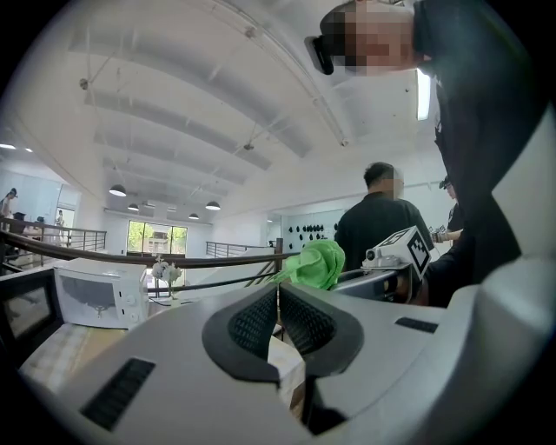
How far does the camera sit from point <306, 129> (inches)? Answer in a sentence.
The estimated depth of point <306, 129> from the camera is 100.1 inches.
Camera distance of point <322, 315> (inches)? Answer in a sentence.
The camera is separated from point <322, 315> by 2.4 inches.
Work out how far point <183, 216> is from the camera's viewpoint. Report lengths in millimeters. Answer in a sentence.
The z-distance from the camera to point <183, 216> is 5391 millimeters.
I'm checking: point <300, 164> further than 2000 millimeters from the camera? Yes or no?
Yes.
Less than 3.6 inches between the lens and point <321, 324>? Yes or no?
Yes.
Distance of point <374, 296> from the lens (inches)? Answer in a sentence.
The camera sees point <374, 296> at a depth of 4.9 inches.
